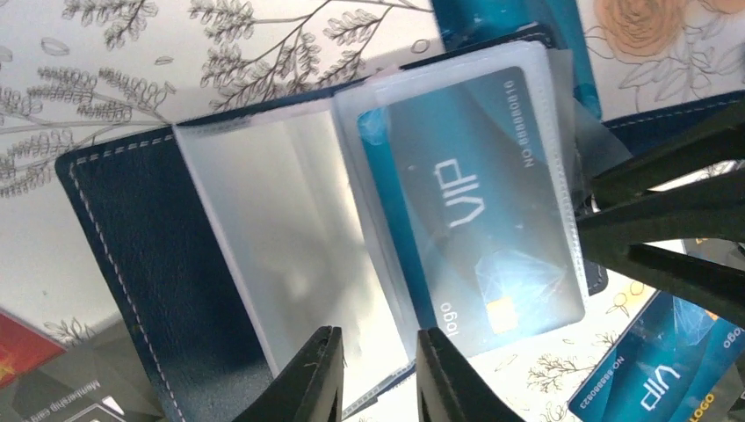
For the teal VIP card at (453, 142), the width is 5.5 cm.
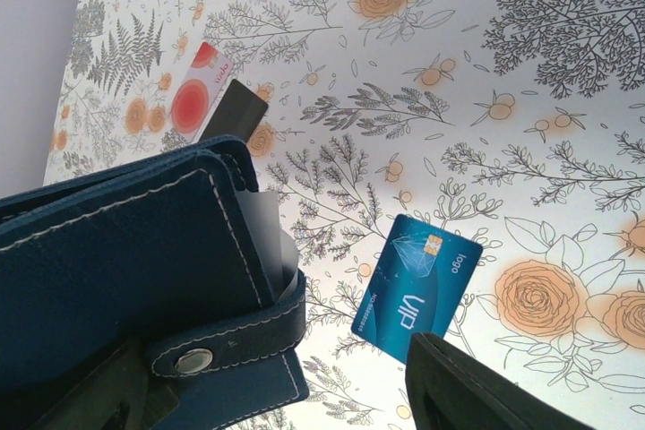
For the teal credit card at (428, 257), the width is 5.3 cm.
